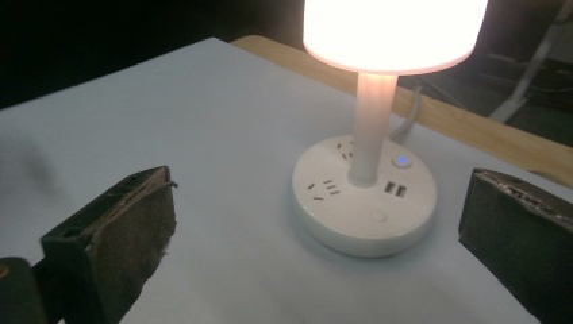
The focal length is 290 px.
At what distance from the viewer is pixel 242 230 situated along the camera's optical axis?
0.798ft

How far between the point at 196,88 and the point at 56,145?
18.2 cm

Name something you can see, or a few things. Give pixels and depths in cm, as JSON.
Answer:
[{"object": "round button", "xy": [380, 216], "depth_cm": 21.1}, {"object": "glowing shade", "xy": [393, 31], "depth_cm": 12.8}, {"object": "blue indicator light", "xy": [403, 161], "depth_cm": 24.9}]

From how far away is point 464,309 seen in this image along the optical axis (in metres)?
0.191

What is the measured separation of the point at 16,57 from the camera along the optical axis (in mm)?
394

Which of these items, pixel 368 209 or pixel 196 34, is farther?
pixel 196 34

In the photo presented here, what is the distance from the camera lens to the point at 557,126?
1413 millimetres

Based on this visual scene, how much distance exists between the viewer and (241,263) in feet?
0.726

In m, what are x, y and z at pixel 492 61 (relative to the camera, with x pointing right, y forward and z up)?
(1.320, 1.863, 0.642)

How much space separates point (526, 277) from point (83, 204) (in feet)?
1.036

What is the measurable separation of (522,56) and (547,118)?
519mm

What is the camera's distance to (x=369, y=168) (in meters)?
0.220

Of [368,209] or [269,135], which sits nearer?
[368,209]

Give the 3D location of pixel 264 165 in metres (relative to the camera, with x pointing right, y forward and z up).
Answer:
(-0.022, 0.299, -0.004)

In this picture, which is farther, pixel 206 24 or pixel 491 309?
pixel 206 24

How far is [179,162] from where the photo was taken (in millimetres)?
307

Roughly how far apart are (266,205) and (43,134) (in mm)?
298

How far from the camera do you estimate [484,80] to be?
175.2cm
